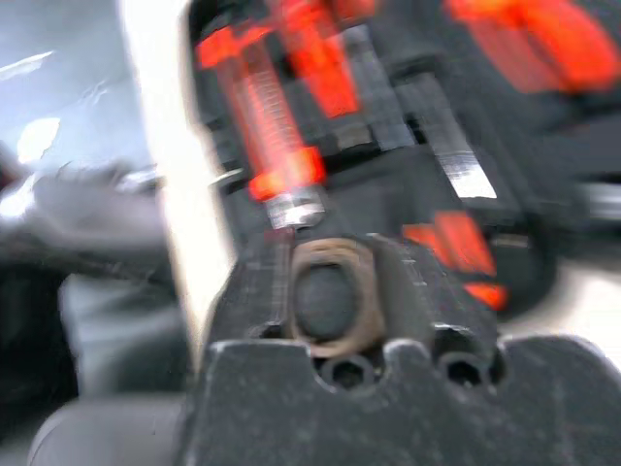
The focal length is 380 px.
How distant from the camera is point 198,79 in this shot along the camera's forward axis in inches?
8.54

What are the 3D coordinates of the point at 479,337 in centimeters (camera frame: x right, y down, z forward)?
(3.1, 1.9, 6.8)

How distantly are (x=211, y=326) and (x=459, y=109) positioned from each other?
7.06 inches

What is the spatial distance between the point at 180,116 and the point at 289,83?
0.240 ft

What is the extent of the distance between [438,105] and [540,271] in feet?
0.313

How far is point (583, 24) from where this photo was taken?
0.660 ft

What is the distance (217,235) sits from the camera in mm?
204

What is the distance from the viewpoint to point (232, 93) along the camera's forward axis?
214 mm

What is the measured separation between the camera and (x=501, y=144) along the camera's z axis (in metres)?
0.186

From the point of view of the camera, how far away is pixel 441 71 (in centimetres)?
20.4

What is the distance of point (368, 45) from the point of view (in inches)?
8.69

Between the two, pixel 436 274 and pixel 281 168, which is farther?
pixel 281 168

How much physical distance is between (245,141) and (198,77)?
0.053m

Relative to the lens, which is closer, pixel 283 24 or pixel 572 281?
pixel 572 281

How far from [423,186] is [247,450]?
0.156 m

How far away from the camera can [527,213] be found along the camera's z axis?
0.174 m

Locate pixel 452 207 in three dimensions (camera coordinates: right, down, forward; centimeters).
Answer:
(6.8, -1.1, 17.7)

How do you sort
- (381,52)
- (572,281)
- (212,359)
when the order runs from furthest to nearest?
(381,52), (572,281), (212,359)

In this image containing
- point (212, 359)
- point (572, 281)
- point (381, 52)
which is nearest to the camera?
point (212, 359)

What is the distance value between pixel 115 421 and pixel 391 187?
0.292 meters

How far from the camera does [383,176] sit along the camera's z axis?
7.45 inches

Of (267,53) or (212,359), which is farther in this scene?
(267,53)

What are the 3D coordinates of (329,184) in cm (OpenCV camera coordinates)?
(1.2, -2.3, 19.4)
